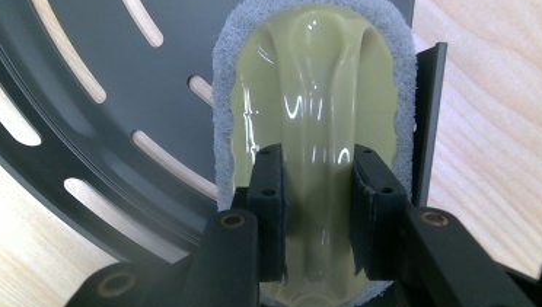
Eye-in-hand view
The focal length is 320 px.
1. Now determine: the surface at x=258, y=109 or the surface at x=191, y=144, which is farther from the camera? Answer in JSON.
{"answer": "surface at x=191, y=144"}
2. The surface at x=332, y=272 — depth? Measure in centimeters. Answer in JSON.
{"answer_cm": 9.3}
3. How far is the surface at x=331, y=194 from where the picture was taken? Measure in centimeters. Answer in JSON.
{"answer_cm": 9.0}
4. Find the depth of the surface at x=293, y=213. Measure in centimeters. Answer in JSON.
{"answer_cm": 9.2}
5. What distance separates the surface at x=295, y=265 from the camera? Measure in centimeters. Answer in JSON.
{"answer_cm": 9.4}
6. Find the real distance, not the image one, between the surface at x=258, y=109 and the surface at x=191, y=144. Measure in centimeters. Answer in JSON.
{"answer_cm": 6.8}
7. Range to the surface at x=318, y=37? Measure in centimeters. Answer in JSON.
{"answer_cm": 8.8}
